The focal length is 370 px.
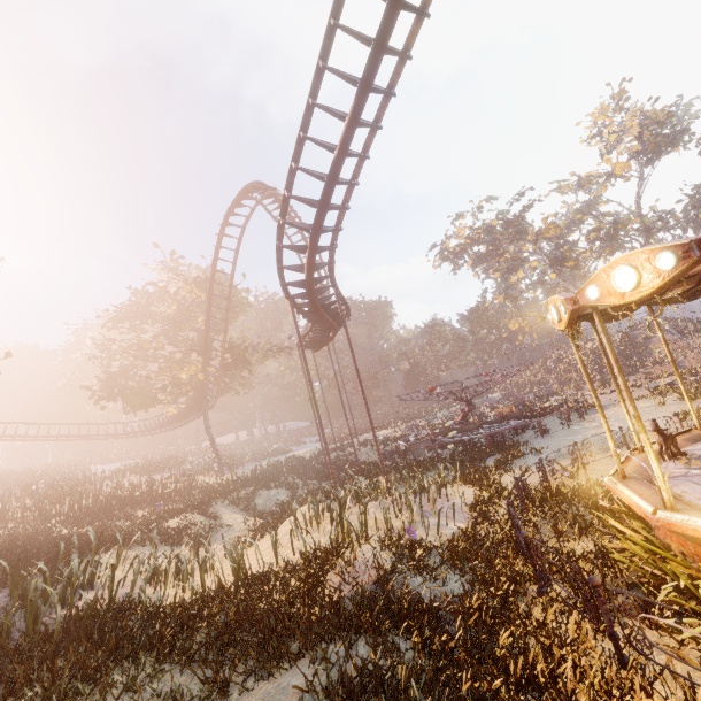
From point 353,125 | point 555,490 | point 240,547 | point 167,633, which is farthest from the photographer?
point 555,490

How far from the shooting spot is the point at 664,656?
5.32 meters

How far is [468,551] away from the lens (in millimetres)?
9257

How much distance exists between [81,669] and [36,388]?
320ft

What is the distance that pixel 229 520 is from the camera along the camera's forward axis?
18454mm

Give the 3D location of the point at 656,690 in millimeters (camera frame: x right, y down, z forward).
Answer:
(3755, 4163, 4567)

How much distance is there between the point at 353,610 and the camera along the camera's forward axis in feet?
21.6

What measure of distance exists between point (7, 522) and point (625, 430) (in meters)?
32.7

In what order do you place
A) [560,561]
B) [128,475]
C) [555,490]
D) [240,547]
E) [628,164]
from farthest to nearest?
[628,164] → [128,475] → [555,490] → [240,547] → [560,561]

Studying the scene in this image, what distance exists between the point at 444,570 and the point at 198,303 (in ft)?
102

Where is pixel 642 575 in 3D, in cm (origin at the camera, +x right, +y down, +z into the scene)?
(545, 419, 693)

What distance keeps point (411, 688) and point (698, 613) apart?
4.38 metres

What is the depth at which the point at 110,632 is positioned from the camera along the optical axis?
7061mm

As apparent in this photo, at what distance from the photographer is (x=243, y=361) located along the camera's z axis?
33.8 metres

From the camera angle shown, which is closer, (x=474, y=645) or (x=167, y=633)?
(x=474, y=645)

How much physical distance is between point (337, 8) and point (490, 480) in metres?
15.3

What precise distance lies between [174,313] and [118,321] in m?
9.39

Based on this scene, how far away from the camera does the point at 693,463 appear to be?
7.47m

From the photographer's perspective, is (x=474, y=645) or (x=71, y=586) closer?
(x=474, y=645)

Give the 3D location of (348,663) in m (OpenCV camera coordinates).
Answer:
(-0.03, 4.62, 5.48)

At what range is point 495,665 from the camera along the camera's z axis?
575 cm

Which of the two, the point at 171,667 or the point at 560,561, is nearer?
the point at 171,667

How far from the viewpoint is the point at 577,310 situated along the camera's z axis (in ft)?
20.8
